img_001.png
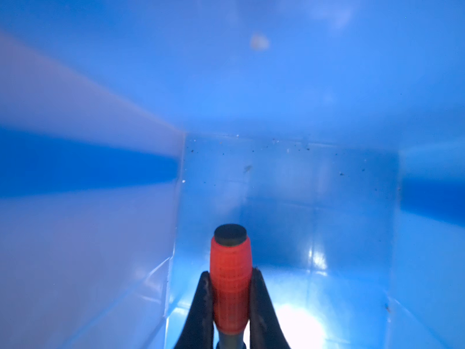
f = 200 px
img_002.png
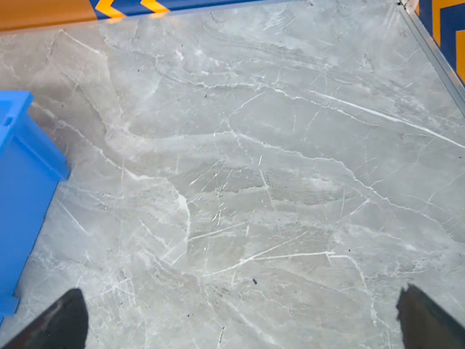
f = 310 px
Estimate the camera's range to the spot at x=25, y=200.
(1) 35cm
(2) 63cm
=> (1)
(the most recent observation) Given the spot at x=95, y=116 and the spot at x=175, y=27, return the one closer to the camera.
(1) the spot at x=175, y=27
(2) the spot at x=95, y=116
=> (2)
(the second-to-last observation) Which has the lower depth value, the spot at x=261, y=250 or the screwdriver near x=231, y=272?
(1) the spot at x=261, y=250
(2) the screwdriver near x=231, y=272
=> (2)
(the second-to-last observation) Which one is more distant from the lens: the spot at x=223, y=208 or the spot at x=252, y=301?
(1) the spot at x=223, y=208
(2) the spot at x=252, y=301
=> (1)
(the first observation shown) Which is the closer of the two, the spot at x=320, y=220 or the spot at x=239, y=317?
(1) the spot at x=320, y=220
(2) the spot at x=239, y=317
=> (2)
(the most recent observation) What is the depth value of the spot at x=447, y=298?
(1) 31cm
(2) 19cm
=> (1)
